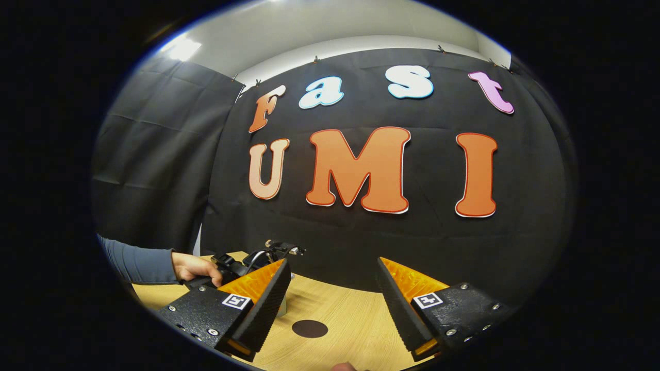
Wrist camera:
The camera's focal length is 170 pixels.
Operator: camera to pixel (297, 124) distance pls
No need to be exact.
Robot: 0.66 meters
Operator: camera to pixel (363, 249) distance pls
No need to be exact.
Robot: 0.52 meters
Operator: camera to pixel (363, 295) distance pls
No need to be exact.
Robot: 0.51 meters
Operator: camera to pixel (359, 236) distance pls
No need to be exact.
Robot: 0.53 meters
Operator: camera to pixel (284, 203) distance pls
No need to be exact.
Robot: 0.67 meters
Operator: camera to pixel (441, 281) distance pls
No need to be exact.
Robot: 0.39 meters
